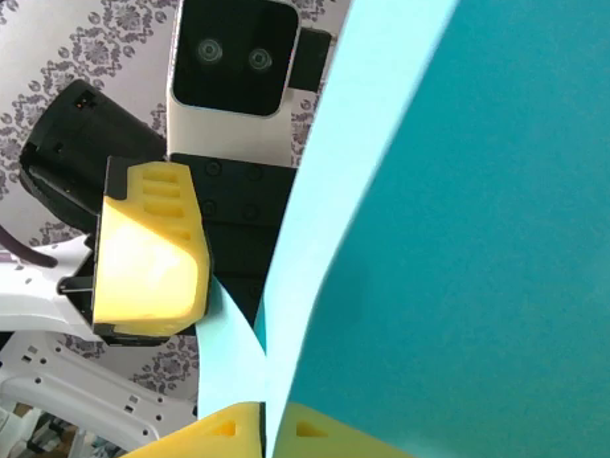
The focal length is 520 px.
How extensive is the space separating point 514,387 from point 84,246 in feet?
0.97

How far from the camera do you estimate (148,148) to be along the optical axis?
26.6 centimetres

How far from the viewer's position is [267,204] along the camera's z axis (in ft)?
0.67

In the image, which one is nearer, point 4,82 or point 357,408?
point 357,408

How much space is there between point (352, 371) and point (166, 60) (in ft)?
2.08

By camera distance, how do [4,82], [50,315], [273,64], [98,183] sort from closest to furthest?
[273,64] → [98,183] → [50,315] → [4,82]

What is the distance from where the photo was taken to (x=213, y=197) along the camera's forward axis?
7.80 inches

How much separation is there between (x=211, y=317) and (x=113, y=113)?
16.7 centimetres

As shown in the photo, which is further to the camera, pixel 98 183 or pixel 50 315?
pixel 50 315

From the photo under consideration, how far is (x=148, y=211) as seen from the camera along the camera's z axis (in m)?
0.14

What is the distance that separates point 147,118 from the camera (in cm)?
69.9

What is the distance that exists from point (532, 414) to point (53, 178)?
232 mm

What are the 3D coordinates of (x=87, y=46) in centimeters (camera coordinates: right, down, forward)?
(-28.1, -23.6, 65.3)

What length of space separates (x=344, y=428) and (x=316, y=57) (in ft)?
0.49

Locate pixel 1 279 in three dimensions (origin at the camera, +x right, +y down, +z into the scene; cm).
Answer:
(-21.6, 3.6, 35.4)

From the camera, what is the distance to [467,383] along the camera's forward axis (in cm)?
13.9

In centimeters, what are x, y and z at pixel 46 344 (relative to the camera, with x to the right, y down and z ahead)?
(-24.2, 10.9, 46.8)

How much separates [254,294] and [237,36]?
0.10 metres

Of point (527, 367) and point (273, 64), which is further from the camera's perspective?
point (273, 64)

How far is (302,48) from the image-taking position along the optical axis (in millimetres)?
193

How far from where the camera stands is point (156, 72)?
68.0 cm

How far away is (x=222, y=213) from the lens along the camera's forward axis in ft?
0.66

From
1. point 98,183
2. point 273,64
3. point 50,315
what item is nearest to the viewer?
point 273,64
